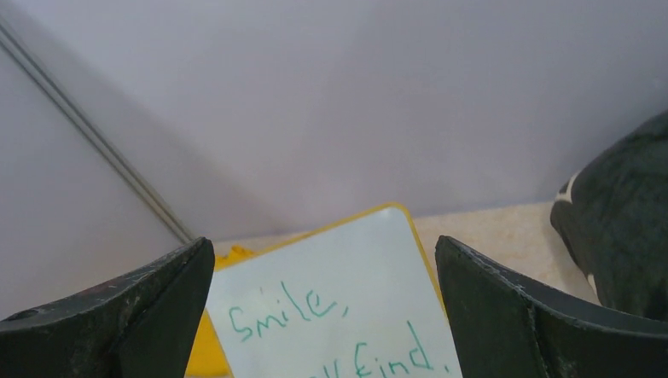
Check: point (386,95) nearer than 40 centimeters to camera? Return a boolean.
false
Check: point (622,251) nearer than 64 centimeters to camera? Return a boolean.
true
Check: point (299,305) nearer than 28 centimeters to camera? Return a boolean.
false
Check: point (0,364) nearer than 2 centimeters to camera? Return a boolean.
false
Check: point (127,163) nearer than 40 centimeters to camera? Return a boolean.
false
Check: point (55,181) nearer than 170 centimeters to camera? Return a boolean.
true
